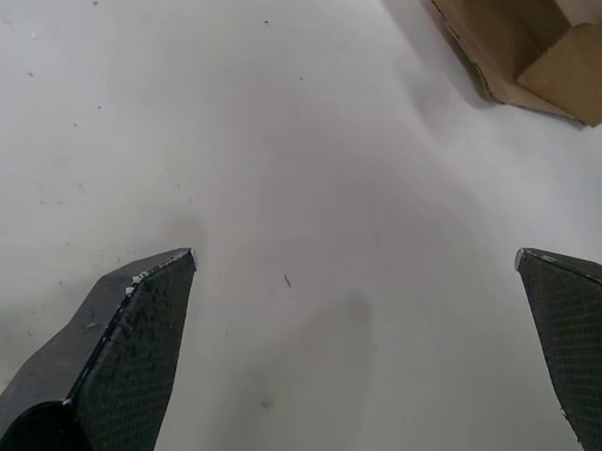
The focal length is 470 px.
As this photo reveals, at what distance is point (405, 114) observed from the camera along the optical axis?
0.154 m

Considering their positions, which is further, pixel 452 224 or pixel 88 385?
pixel 452 224

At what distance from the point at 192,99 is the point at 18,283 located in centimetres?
6.2

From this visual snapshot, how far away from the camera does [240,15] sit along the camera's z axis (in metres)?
0.139

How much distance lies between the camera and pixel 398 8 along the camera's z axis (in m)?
0.168

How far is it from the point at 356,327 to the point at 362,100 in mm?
74

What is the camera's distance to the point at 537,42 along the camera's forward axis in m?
0.191

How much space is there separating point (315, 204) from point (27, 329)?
75 millimetres

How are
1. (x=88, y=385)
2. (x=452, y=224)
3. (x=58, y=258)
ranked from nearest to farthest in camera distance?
1. (x=88, y=385)
2. (x=58, y=258)
3. (x=452, y=224)

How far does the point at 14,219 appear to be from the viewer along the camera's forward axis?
10.2cm

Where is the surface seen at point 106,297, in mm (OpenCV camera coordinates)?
(-30, 11, 70)

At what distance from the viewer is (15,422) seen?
0.176 feet

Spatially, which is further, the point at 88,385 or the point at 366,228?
the point at 366,228

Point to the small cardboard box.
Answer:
(561,29)

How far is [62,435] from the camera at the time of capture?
0.057 metres

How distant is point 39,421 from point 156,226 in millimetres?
62

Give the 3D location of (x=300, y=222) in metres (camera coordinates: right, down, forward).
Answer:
(0.000, -0.001, 0.125)

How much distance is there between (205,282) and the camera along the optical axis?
112 millimetres
